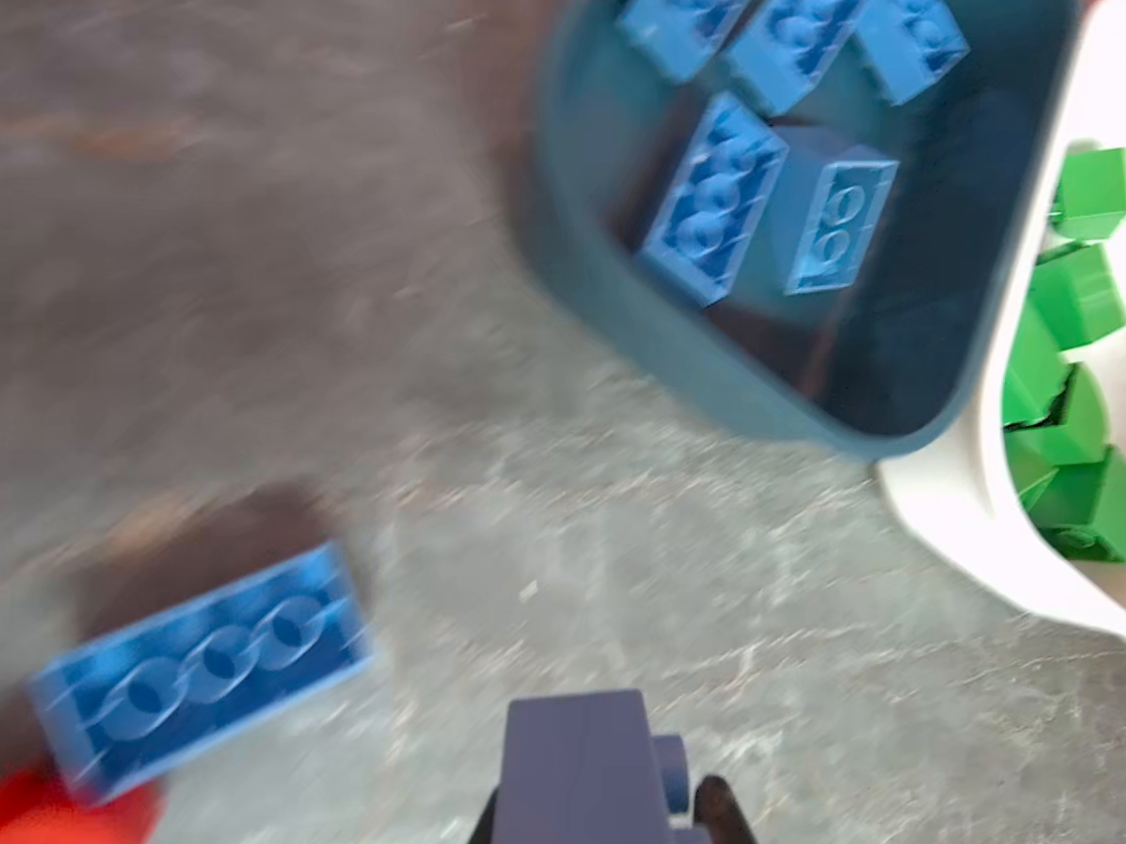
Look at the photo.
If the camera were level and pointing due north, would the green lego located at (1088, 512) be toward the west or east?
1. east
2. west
1. east
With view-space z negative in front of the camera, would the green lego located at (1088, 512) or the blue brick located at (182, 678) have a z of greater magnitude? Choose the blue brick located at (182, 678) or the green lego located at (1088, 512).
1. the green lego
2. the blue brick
1. the green lego
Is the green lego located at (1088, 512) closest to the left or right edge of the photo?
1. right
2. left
1. right
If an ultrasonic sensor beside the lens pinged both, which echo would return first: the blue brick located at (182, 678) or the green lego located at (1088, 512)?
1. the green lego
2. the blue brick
2. the blue brick
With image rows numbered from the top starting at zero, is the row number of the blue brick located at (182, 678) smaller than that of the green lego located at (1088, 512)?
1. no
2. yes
1. no
